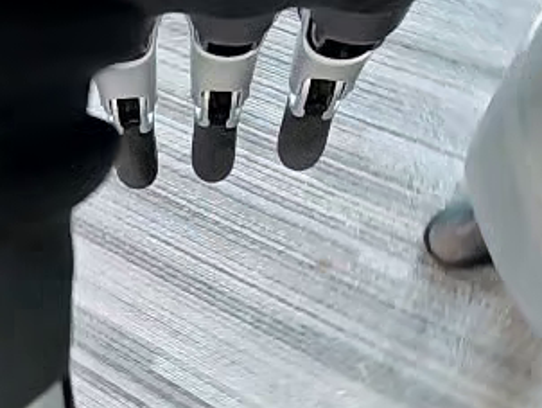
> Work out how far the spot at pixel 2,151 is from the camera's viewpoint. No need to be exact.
about 2 in
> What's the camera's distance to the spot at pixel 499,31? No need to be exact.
about 22 in
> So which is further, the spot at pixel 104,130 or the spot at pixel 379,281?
the spot at pixel 379,281
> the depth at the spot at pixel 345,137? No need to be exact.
about 22 in
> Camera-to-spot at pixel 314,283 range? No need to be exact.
about 22 in
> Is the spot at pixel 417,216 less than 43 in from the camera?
yep
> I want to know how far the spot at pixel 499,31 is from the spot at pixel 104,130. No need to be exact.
about 22 in
